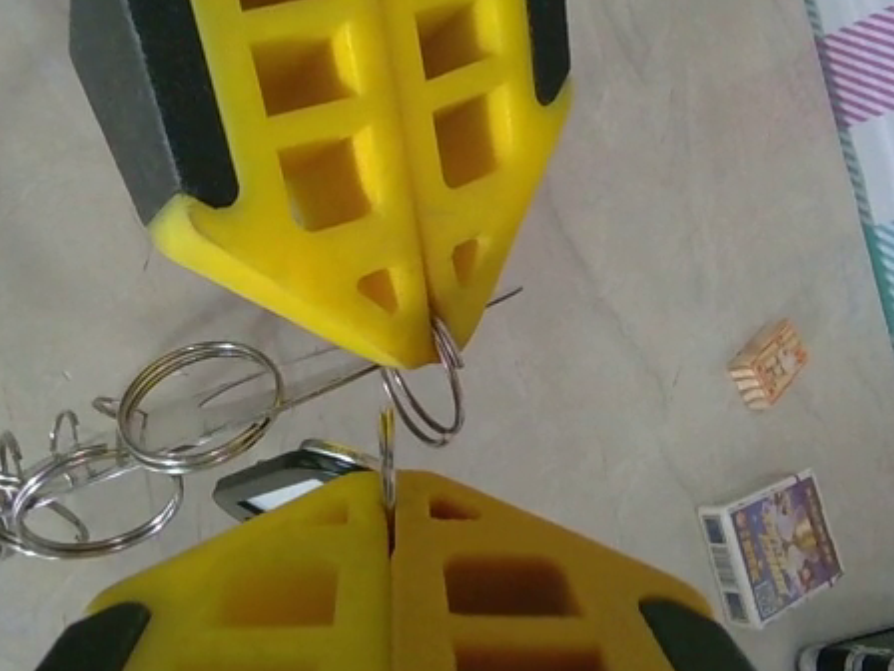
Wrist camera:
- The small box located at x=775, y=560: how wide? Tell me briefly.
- It measures about 5.8 centimetres.
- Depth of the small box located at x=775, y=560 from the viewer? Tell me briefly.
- I'd estimate 40.4 centimetres.
